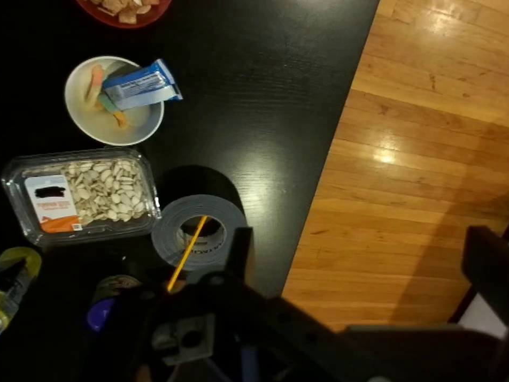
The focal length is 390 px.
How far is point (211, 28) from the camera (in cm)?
52.7
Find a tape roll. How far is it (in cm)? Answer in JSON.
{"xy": [197, 190], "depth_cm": 64.6}
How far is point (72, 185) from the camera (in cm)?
54.3
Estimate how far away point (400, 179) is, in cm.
166.3
